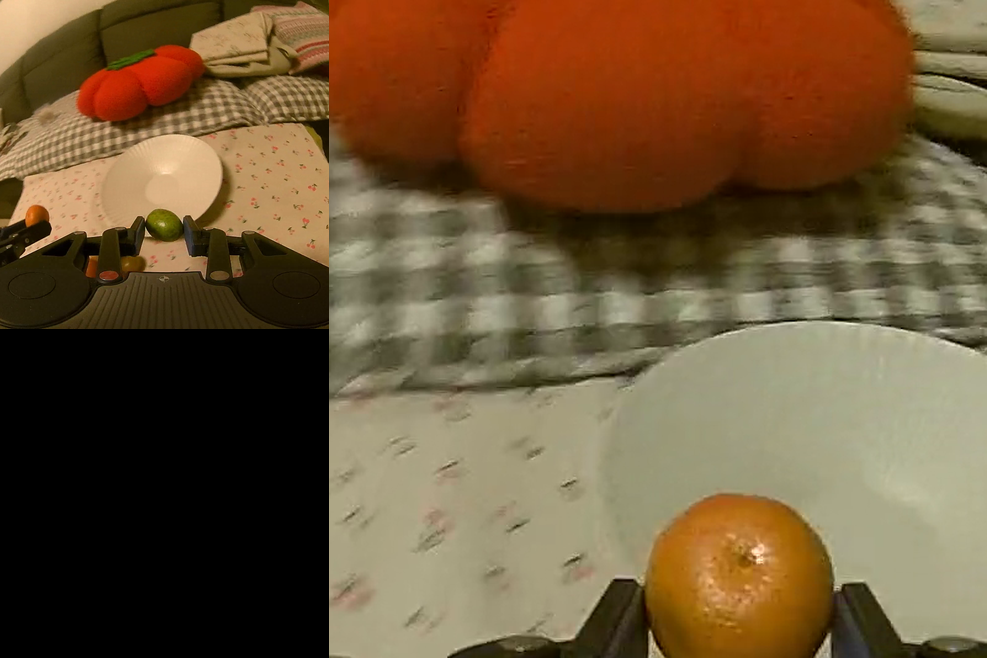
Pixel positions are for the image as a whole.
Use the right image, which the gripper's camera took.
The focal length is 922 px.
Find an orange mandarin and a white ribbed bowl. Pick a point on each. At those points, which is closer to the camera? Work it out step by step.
Orange mandarin: pixel (742, 592), depth ≈ 14.6 cm
White ribbed bowl: pixel (952, 448), depth ≈ 38.8 cm
Compare the depths: 14.6 < 38.8
Closer to the camera: orange mandarin
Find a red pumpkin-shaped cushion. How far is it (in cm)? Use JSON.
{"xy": [606, 65], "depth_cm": 38.5}
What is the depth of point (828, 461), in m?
0.384
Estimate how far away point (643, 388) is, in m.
0.361
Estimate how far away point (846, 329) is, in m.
0.412
